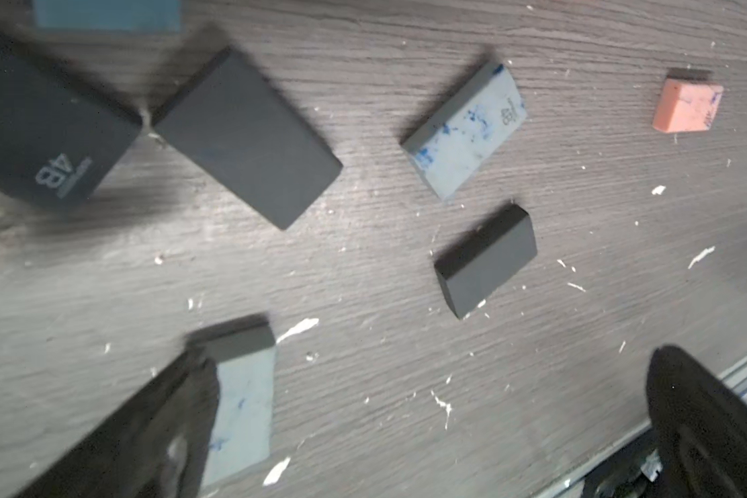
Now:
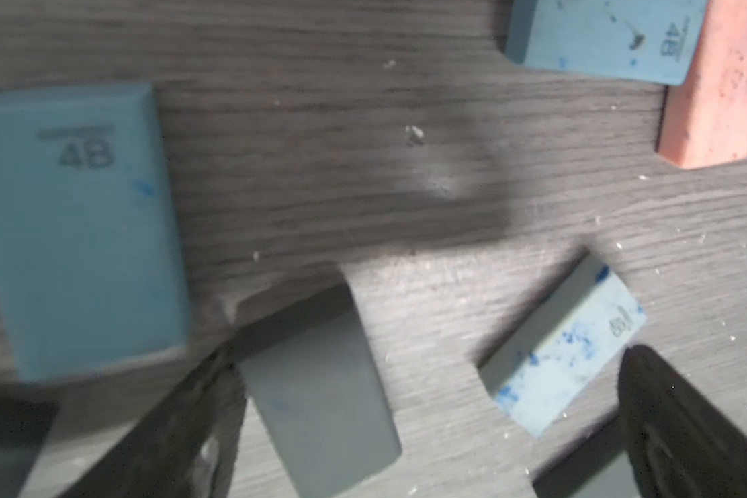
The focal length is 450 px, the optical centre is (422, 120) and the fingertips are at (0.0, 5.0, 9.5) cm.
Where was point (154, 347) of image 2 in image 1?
[154, 27]
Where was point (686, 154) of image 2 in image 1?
out of view
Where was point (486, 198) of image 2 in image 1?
out of view
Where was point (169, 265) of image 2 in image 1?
out of view
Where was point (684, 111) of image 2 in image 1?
out of view
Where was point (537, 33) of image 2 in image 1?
out of view
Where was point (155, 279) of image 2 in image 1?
out of view
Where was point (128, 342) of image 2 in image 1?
[134, 15]
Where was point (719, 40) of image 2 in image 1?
out of view
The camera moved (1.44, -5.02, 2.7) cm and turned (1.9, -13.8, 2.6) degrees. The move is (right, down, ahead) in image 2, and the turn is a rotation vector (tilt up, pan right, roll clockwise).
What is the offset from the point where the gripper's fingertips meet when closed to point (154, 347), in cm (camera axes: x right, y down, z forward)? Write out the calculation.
In image 1: (154, 27)
Lens distortion: small
Without the rotation = (154, 27) rotated by (-1.9, 13.8, -2.6) degrees = (283, 60)
Shift in y = 60 - 347 = -287 px
Pixels from centre = 60 - 120 = -60 px
Depth = (focal length × move down - pixels from centre × move ahead) / shift = (450 × (-5.02) - (-60) × 2.7) / (-287) = (-2259 - (-162)) / (-287) = -2097 / (-287) = 7.3 cm
Right of the camera ≈ -4.4 cm
Down from the camera ≈ 3.5 cm
From the fingertips = (right, down, depth) - fingertips = (-4.4, 3.5, 7.3) - (0.0, 5.0, 9.5) = (-4.4, -1.5, -2.2) cm
Is that point where the fingertips would close? no
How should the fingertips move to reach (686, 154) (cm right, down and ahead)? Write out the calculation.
In image 1: out of view, so can't triangulate
Depth by eye ≈ 11.3 cm
Right of the camera = (x - centre x) × depth / focal length = (686 - 422) × 11.3 / 450 = 6.6 cm
Down from the camera = (y - centre y) × depth / focal length = (154 - 120) × 11.3 / 450 = 0.9 cm
From the fingertips = (right, down, depth) - fingertips = (6.6, 0.9, 11.3) - (0.0, 5.0, 9.5) = (6.6, -4.1, 1.8) cm
Is that point where the fingertips would close? no
